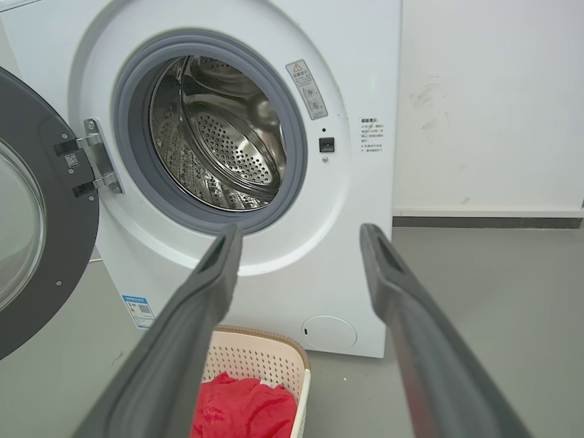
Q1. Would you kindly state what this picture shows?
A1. The picture shows two gripper fingers in front of an open white washing machine, with a basket of red fabric below it.

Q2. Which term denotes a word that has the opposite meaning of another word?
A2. An antonym.

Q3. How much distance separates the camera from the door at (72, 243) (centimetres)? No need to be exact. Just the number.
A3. 52

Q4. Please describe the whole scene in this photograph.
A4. A white front-loading washing machine stands with its round door open, revealing an empty-looking metal drum. Below it, a light-coloured basket holding red fabric rests on a grey floor, with a pale wall to the right. Two dark gripper fingers extend into the view from the bottom.

